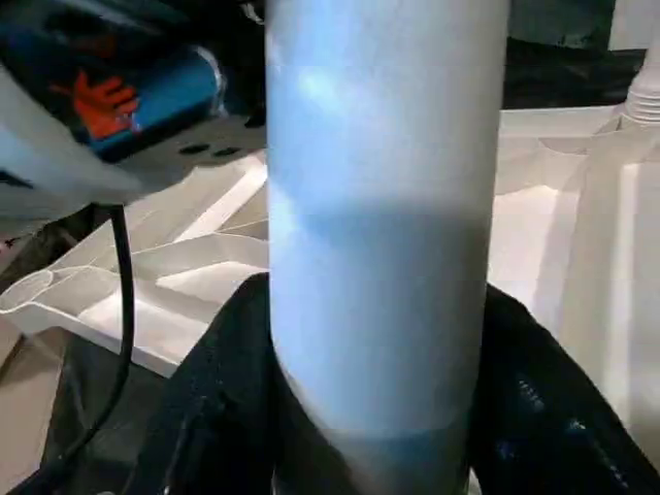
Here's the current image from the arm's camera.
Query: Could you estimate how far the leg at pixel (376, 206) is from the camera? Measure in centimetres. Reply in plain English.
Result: 6.3cm.
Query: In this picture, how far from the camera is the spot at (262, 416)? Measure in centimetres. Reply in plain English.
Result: Roughly 6.9cm from the viewpoint.
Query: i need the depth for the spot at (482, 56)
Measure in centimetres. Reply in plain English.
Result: 6.0cm or so.
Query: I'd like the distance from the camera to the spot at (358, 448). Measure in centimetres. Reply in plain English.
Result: I'd say 7.2cm.
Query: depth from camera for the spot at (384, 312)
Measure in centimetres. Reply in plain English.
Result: 6.6cm, roughly.
